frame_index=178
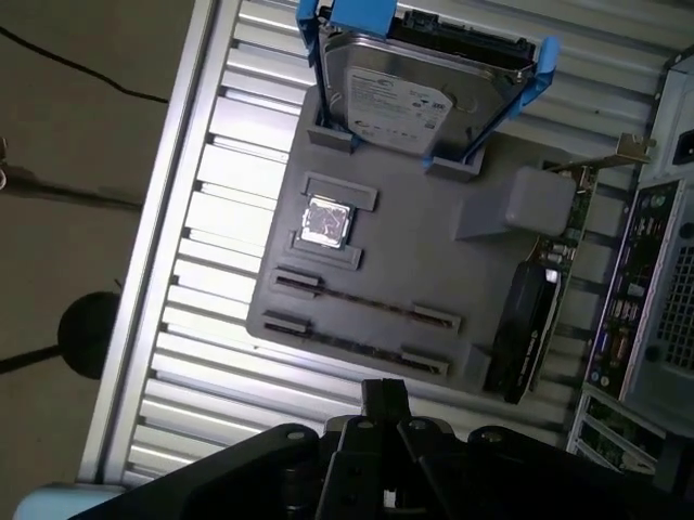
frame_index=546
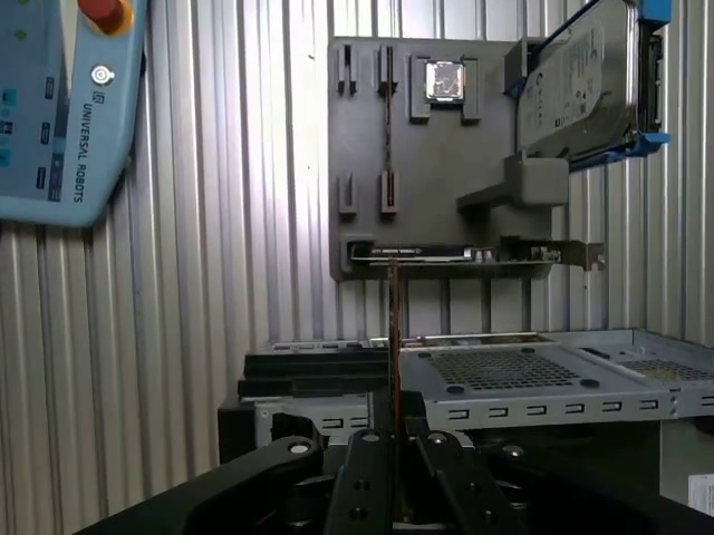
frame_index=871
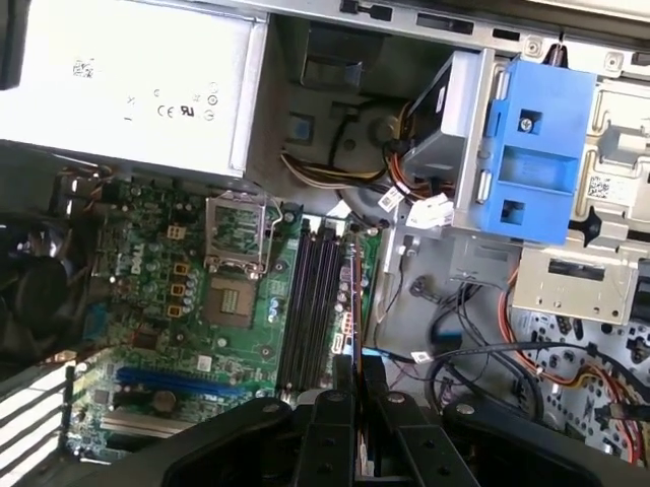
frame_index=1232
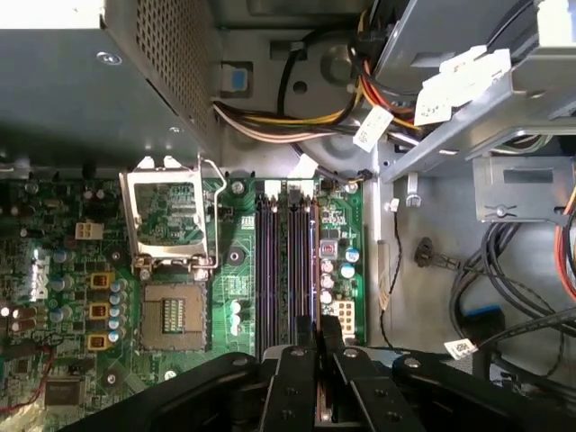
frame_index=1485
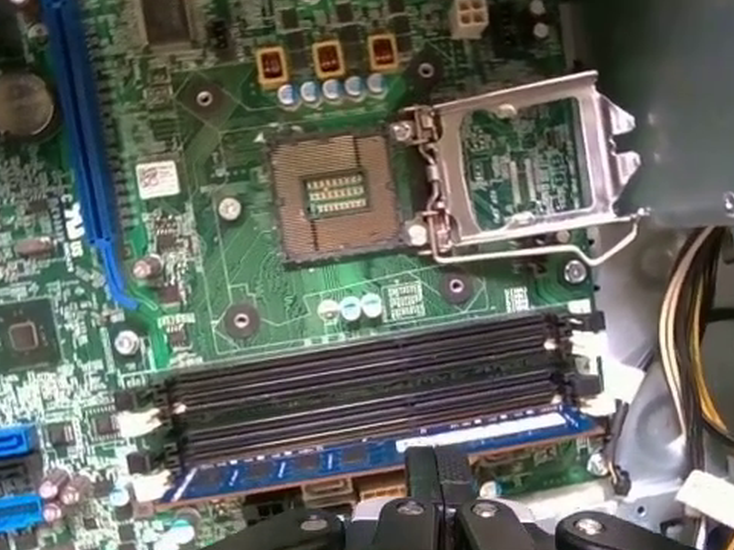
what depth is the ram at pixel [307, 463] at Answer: 7.3 inches
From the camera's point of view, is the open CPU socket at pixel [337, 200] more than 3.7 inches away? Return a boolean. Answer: true
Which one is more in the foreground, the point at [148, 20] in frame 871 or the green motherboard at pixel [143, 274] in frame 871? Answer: the point at [148, 20] in frame 871
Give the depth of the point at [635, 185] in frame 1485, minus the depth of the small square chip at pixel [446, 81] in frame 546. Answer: -7.5 inches
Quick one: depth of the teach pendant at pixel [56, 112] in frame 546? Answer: 13.8 inches
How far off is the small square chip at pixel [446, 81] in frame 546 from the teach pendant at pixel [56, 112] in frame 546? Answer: 12.8 inches
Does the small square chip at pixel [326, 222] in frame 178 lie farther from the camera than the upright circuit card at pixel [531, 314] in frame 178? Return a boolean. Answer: true
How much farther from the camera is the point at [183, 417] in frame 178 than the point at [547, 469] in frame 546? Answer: 10.1 inches
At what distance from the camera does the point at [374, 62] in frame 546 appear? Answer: 15.2 inches
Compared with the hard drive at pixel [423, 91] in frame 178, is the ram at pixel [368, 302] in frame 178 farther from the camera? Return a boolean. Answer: true
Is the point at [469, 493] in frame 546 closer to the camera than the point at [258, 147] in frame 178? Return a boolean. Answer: true
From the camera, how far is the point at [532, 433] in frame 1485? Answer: 7.3 inches
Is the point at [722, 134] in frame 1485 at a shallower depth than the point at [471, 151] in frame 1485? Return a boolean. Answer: true
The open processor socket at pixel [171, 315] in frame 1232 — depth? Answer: 8.6 inches
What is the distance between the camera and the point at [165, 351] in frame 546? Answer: 15.5 inches
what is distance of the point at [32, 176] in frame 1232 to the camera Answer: 9.1 inches
